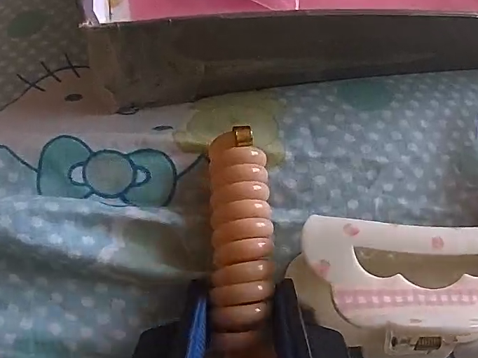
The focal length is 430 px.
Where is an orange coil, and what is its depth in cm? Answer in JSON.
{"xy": [241, 290], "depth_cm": 10.8}
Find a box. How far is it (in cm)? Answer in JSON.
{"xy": [167, 37], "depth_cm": 12.0}
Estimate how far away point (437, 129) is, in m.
0.148
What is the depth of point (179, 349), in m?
0.085
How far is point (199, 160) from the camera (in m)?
0.132
